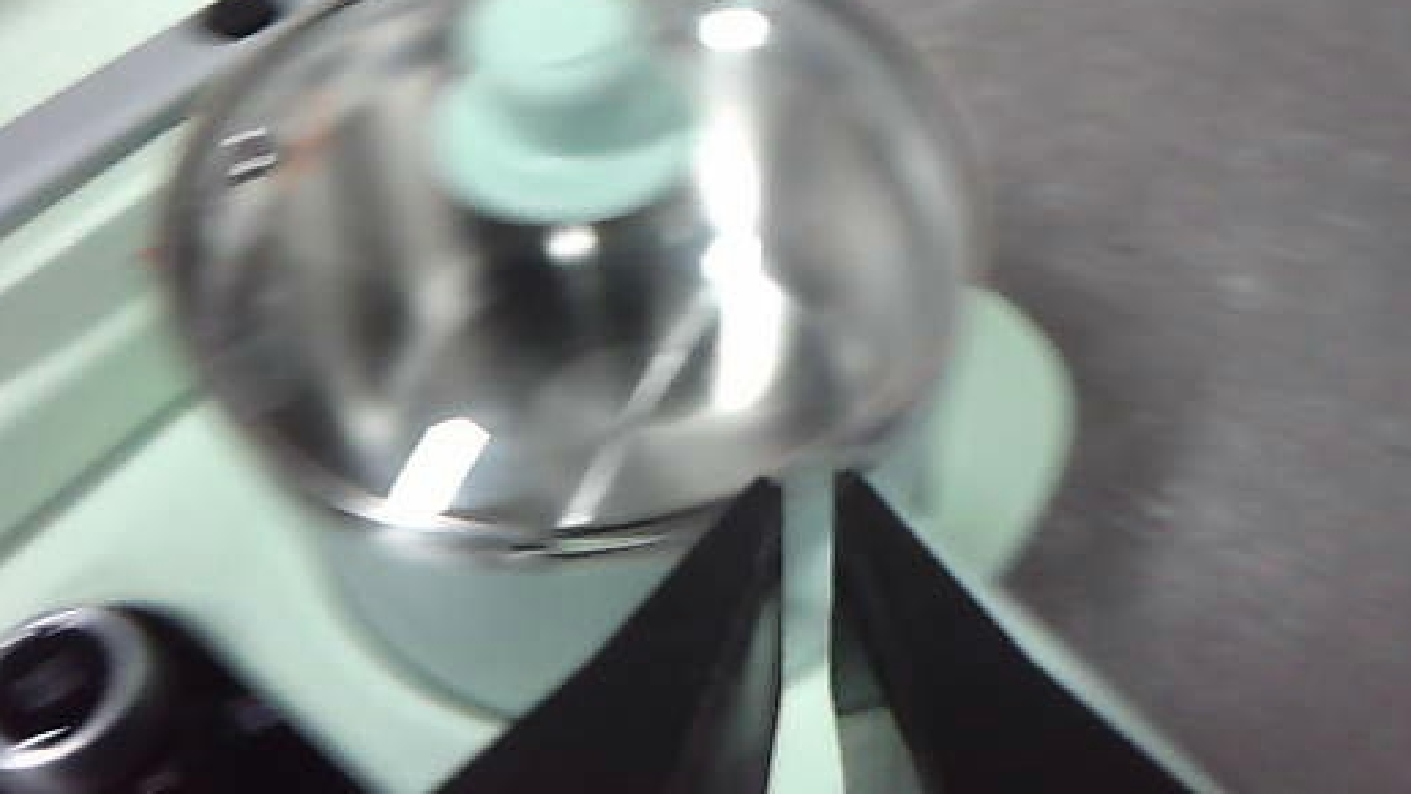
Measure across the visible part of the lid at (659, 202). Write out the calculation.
Physical span ≈ 14.9 cm
Edges: (203, 374), (936, 98)
Span in pixels = sqrt((936 - 203)^2 + (374 - 98)^2) = 783 px
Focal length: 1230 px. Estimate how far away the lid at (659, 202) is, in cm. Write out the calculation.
Depth = focal length * physical span / span in pixels = 1230 * 14.9 / 783 = 23.4 cm
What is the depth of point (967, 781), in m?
0.071
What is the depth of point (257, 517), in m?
0.289
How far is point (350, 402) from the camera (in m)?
0.279
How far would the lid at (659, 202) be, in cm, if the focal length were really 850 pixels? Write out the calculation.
Depth = focal length * physical span / span in pixels = 850 * 14.9 / 783 = 16.2 cm
